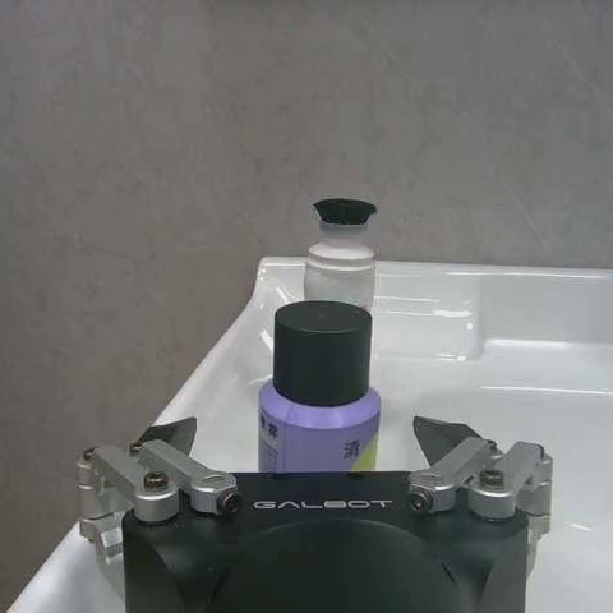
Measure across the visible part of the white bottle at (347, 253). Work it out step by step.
Physical span ≈ 3.5 cm
Edges: (309, 250), (373, 255)
Span in the image = √((373 - 309)² + (255 - 250)²) = 64 px
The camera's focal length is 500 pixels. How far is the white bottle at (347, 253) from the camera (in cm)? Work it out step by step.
Depth = focal length × physical span / span in the image = 500 × 3.5 / 64 = 27.3 cm
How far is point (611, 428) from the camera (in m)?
0.380
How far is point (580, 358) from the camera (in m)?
0.454
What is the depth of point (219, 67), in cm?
47.1
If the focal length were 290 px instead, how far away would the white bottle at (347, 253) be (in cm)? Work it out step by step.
Depth = focal length × physical span / span in the image = 290 × 3.5 / 64 = 15.9 cm
